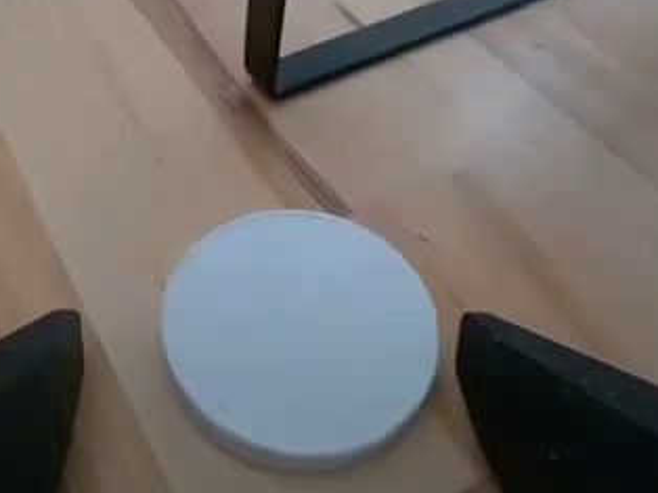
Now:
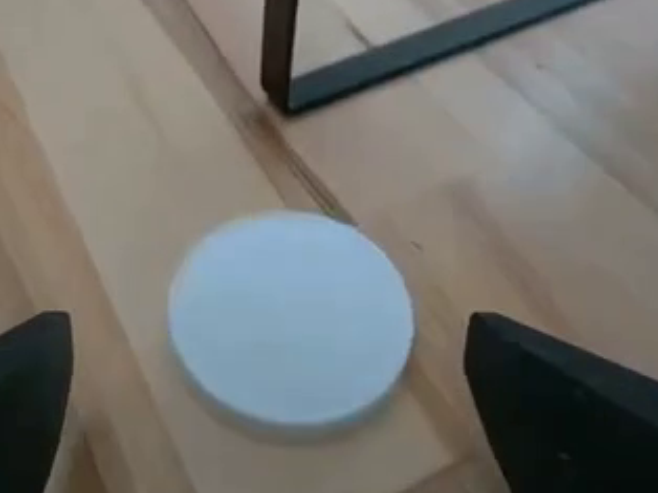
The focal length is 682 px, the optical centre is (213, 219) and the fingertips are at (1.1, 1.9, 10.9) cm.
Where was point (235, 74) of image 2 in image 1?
[217, 57]
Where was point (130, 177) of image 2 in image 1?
[104, 169]
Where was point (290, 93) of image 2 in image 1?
[277, 77]
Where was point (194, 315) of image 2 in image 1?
[189, 331]
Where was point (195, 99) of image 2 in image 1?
[174, 83]
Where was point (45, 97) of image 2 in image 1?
[6, 81]
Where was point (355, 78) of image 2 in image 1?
[344, 60]
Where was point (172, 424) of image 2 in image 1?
[161, 451]
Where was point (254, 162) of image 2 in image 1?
[240, 149]
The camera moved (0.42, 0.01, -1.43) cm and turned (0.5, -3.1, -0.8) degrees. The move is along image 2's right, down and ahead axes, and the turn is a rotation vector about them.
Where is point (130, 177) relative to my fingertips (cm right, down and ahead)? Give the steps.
Same point in image 1: (104, 169)
Lens distortion: small
Corrected for the turn = (104, 169) rotated by (-0.5, 3.1, 0.8) degrees = (142, 174)
Parallax in x = 142 - 130 = 12 px
Pixels from centre = 142 - 213 = -71 px
Depth = (focal length * move right - pixels from centre * move ahead) / parallax = (682 * 0.42 - (-71) * (-1.43)) / 12 = (286.44 - 101.53) / 12 = 184.91 / 12 = 15.4 cm
Right of the camera = (x - centre x) * depth / focal length = (130 - 213) * 15.4 / 682 = -1.9 cm
Down from the camera = (y - centre y) * depth / focal length = (177 - 219) * 15.4 / 682 = -0.9 cm
Offset = (right, down, depth) - fingertips = (-1.9, -0.9, 15.4) - (1.1, 1.9, 10.9) = (-3.0, -2.8, 4.5) cm
Would closing now pinch that exact spot? no
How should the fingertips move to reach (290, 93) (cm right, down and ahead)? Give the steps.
Same point in image 1: (277, 77)
Lens distortion: small
Corrected for the turn = (277, 77) rotated by (-0.5, 3.1, 0.8) degrees = (316, 83)
Parallax in x = 316 - 290 = 26 px
Pixels from centre = 316 - 213 = 103 px
Depth = (focal length * move right - pixels from centre * move ahead) / parallax = (682 * 0.42 - 103 * (-1.43)) / 26 = (286.44 - (-147.29)) / 26 = 433.73 / 26 = 16.7 cm
Right of the camera = (x - centre x) * depth / focal length = (290 - 213) * 16.7 / 682 = 1.9 cm
Down from the camera = (y - centre y) * depth / focal length = (93 - 219) * 16.7 / 682 = -3.1 cm
Offset = (right, down, depth) - fingertips = (1.9, -3.1, 16.7) - (1.1, 1.9, 10.9) = (0.8, -5.0, 5.8) cm
Would closing now pinch that exact spot? no
